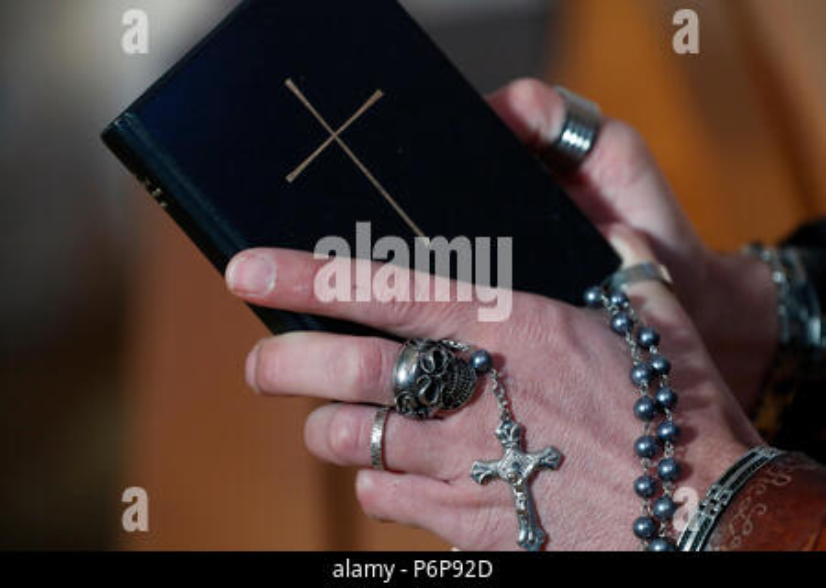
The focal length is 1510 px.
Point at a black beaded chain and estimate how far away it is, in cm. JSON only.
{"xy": [650, 418], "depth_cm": 42.0}
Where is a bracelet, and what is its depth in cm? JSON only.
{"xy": [724, 497], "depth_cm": 40.2}
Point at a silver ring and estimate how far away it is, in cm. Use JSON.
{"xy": [573, 133], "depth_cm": 51.8}
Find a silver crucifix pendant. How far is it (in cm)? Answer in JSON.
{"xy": [518, 478], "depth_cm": 41.0}
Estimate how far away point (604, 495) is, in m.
0.42
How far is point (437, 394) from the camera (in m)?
0.40
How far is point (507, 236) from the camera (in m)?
0.46
